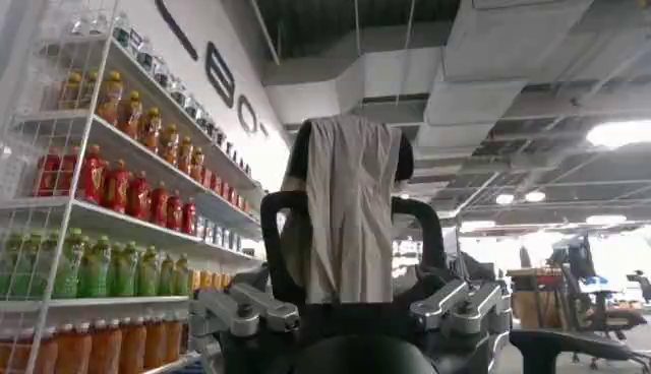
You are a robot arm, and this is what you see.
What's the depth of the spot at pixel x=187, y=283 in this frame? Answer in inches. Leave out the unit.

41.4

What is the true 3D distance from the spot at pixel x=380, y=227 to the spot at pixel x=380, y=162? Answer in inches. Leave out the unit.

4.1

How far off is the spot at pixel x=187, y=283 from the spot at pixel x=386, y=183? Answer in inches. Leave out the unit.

31.8

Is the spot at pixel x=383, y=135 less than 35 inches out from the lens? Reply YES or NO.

YES

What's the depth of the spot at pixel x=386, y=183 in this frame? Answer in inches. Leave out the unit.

20.5

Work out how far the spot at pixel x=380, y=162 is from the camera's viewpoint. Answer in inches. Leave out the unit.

20.8

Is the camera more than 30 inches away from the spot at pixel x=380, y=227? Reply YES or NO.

NO

